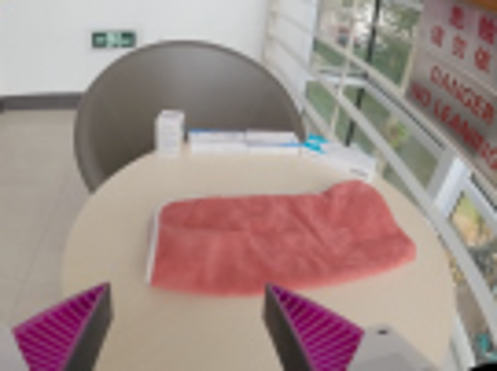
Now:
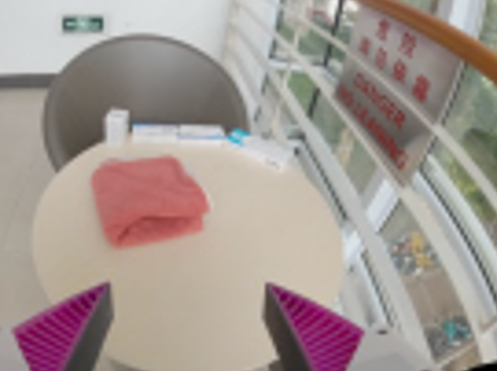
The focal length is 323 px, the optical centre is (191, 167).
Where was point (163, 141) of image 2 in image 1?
[228, 150]
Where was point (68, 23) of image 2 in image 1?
[97, 39]
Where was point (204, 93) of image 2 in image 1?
[254, 103]
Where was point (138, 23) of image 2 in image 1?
[171, 38]
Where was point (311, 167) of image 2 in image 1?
hidden
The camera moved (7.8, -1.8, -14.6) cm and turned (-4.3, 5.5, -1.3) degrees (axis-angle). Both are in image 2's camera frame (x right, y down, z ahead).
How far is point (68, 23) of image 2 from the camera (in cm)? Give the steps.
In image 1: (97, 39)
Lens distortion: too large to triangulate
Depth by eye ≈ 222.8 cm
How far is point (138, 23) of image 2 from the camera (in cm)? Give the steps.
In image 1: (171, 38)
Lens distortion: too large to triangulate
Depth by eye ≈ 229.1 cm
